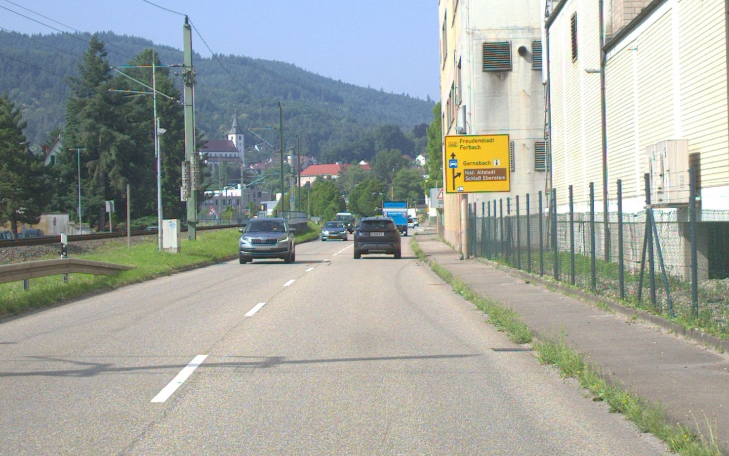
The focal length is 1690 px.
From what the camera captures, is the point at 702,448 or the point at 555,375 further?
the point at 555,375

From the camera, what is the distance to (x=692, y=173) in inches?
1000

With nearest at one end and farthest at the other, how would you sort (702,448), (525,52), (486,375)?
(702,448) → (486,375) → (525,52)

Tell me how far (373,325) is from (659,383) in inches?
376

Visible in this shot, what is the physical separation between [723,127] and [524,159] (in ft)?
108

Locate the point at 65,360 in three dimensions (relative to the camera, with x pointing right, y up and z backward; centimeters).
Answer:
(-319, -141, -1802)

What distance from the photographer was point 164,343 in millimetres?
20621

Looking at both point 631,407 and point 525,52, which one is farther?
point 525,52

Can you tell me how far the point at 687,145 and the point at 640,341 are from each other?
22.3 ft

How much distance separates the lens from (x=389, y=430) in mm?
12295

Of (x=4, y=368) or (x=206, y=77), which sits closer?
(x=4, y=368)

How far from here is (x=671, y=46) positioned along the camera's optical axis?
2986cm

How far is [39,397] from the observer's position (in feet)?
47.6

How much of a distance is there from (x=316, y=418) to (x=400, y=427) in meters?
0.90

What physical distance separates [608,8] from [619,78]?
3044 millimetres

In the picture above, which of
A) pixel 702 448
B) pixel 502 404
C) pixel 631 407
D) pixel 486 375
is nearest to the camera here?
pixel 702 448

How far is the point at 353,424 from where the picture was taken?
41.6ft

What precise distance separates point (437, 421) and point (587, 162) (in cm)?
3402

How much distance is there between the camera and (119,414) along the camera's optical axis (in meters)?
13.3

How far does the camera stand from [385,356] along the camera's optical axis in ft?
61.5

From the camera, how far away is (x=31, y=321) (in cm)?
2504

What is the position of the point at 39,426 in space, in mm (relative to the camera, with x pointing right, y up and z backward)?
(-2418, -1466, -12564)

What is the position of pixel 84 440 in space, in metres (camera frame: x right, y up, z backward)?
(-1.95, -1.47, -11.77)
